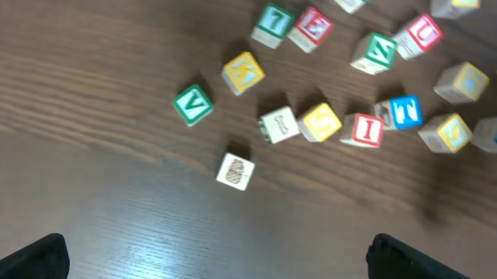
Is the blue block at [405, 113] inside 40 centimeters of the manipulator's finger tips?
Yes

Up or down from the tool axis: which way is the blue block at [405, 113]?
Down

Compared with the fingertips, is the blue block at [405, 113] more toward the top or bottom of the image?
Top

